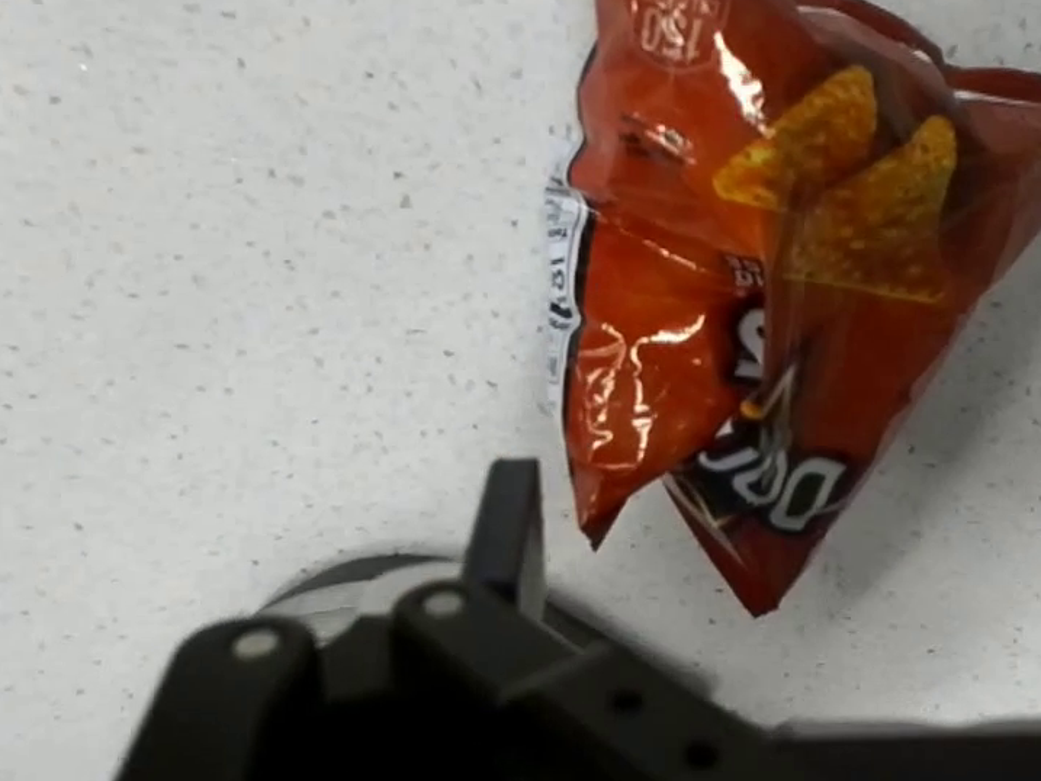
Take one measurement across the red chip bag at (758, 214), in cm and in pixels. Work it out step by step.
Real size ~ 12.5 cm
Edge pixels: (600, 539), (862, 1)
Size in the image = sqrt((862 - 600)**2 + (539 - 1)**2) = 598 px
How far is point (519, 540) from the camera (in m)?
0.133
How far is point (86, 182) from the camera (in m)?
0.255
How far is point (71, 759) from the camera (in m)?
0.378
